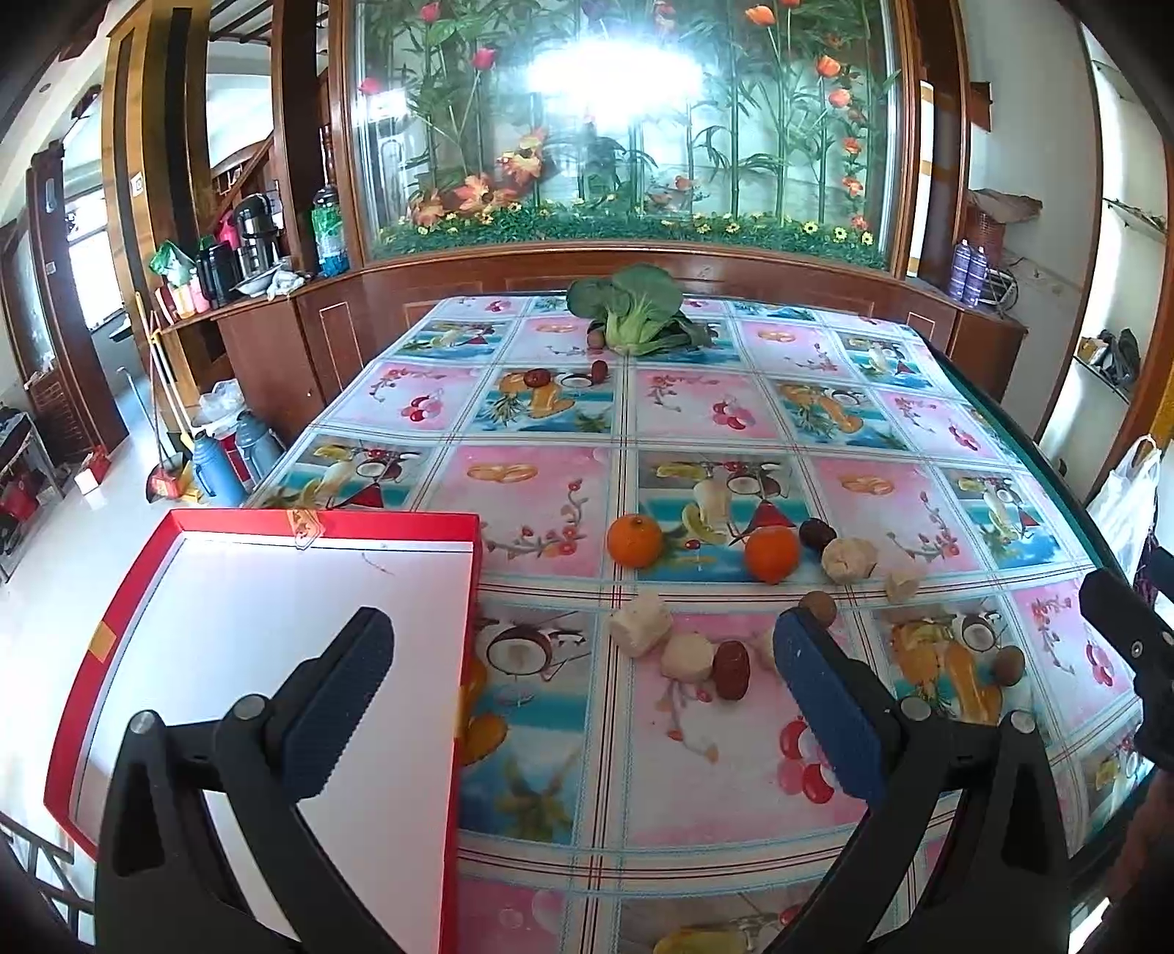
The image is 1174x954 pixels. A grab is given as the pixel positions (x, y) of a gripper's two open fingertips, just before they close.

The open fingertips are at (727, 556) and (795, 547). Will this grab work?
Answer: Yes

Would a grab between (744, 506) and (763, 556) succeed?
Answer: No

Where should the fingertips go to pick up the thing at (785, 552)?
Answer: [[756, 526], [778, 609]]

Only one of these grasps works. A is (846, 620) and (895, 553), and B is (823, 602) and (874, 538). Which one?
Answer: B

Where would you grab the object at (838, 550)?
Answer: [[813, 577], [882, 557]]

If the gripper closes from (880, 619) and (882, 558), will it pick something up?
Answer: No

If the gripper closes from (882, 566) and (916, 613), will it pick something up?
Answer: Yes

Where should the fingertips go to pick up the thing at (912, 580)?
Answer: [[898, 625], [899, 564]]

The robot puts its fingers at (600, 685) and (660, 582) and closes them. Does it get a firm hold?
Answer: Yes

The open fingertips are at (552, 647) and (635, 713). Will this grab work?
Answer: No

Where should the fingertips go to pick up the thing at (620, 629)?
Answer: [[600, 660], [677, 608]]

